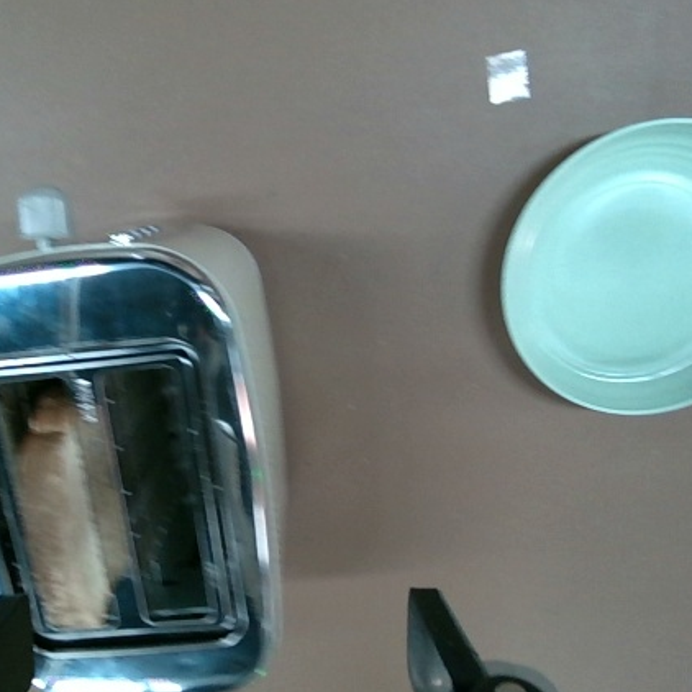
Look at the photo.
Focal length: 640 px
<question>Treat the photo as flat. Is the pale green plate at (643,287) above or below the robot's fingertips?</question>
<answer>above</answer>
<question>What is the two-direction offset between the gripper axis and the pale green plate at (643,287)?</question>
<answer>right by 27.5cm, up by 9.1cm</answer>
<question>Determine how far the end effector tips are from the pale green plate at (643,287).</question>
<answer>40.8cm</answer>
